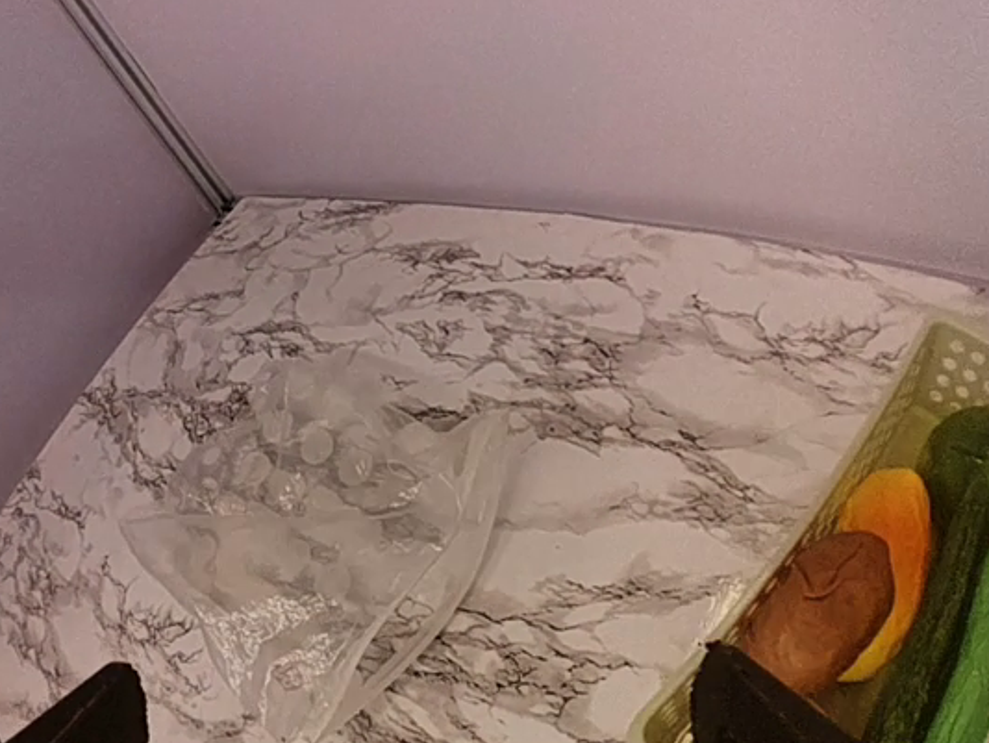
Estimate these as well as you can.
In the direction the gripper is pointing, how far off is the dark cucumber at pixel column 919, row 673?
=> 0.060 meters
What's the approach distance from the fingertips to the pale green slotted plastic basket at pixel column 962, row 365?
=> 0.185 meters
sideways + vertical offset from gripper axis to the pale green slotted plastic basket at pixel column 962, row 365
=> Right by 0.318 meters / down by 0.023 meters
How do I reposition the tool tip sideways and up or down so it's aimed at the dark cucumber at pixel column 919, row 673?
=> Right by 0.225 meters / down by 0.116 meters
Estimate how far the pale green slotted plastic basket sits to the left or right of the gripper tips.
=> Right by 0.318 meters
